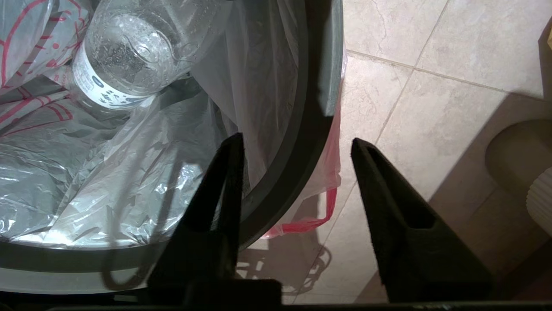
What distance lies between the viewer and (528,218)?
62.8 centimetres

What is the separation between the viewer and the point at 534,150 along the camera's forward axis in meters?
0.427

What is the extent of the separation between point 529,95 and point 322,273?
1.785ft

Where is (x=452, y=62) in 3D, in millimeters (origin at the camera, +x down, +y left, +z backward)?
(-133, -258, -402)

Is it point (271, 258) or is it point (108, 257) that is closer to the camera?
point (108, 257)

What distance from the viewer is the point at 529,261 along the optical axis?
0.711 m

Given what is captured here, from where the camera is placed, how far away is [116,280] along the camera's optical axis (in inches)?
5.65

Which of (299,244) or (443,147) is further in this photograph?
(299,244)

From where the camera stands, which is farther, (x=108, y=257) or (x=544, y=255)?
(x=544, y=255)

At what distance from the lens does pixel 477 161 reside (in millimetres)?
518

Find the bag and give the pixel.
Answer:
[108,186]

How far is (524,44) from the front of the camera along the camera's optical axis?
394 millimetres

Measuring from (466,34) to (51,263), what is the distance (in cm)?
50.2

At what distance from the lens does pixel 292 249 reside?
2.044 feet

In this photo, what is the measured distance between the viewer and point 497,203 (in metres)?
0.588

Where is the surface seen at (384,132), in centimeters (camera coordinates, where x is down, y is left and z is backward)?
(-3.7, -18.3, -46.4)

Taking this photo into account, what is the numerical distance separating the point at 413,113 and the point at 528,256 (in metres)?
0.609

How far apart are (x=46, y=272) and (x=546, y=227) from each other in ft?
2.009
